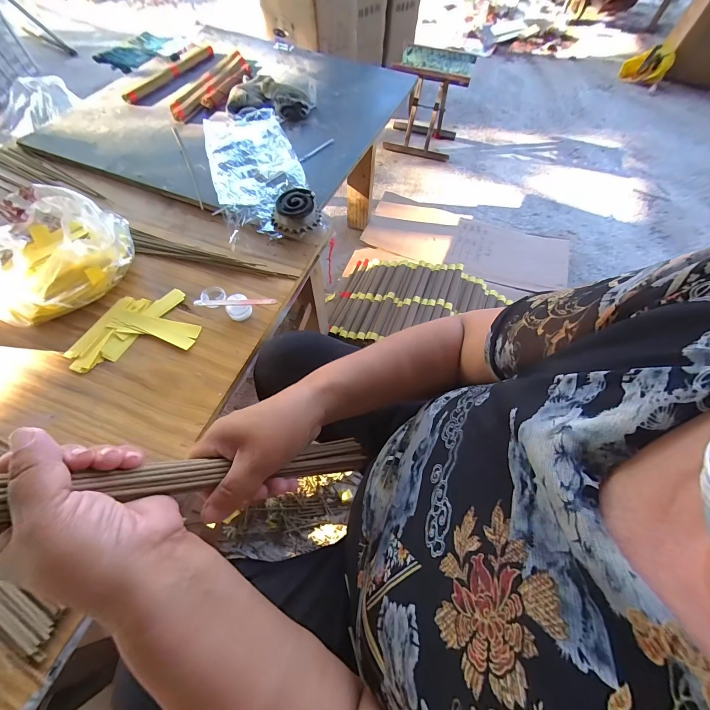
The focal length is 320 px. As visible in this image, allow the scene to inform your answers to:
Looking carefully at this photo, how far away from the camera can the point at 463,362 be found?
0.311 metres

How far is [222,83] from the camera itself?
2.522 ft

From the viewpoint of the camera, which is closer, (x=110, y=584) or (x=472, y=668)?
(x=472, y=668)

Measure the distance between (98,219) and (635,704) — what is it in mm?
691

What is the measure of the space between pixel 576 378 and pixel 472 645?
141 millimetres

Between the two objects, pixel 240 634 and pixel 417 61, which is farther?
pixel 417 61

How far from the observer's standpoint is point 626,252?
3.897 feet

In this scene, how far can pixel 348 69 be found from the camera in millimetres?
850

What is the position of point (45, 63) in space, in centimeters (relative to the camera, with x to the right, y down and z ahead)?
(-166.7, -156.9, 169.6)

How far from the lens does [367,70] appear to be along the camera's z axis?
82.6 centimetres

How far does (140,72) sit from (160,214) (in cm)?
55.1

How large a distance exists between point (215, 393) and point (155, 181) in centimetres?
49.0

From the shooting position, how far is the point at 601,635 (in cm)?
11.7

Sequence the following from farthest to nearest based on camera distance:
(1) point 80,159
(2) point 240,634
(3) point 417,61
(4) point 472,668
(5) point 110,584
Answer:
(3) point 417,61
(1) point 80,159
(2) point 240,634
(5) point 110,584
(4) point 472,668

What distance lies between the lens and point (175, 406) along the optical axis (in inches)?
16.89

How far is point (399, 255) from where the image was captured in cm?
112.3

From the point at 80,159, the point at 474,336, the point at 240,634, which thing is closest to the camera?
the point at 240,634

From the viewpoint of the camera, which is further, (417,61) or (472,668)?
(417,61)

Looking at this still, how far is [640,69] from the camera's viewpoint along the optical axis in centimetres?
178.3

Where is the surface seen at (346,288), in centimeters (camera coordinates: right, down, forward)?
(-2.6, -21.7, 103.4)

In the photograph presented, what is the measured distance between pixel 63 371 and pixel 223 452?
381 mm

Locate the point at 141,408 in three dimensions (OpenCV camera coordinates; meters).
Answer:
(-0.289, 0.072, 0.425)

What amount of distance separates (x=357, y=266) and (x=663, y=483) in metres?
1.000
